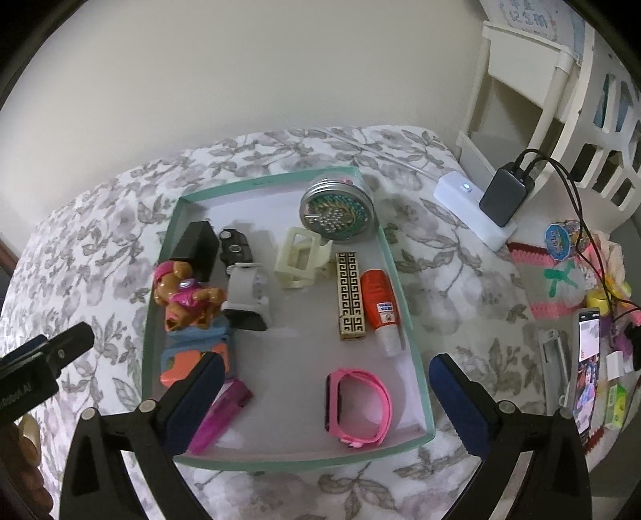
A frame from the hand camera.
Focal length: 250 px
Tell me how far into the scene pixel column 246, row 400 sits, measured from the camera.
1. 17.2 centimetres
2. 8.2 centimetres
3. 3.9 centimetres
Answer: 1. 17.2 centimetres
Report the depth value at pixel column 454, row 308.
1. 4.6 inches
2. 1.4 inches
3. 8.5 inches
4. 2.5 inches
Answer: 3. 8.5 inches
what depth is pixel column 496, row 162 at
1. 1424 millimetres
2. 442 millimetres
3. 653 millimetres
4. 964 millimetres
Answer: 2. 442 millimetres
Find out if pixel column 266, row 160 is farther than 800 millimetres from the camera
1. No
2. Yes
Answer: 1. No
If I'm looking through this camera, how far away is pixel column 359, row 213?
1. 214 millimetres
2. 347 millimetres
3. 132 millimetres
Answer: 1. 214 millimetres
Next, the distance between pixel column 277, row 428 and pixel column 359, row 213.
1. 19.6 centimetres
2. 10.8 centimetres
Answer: 1. 19.6 centimetres
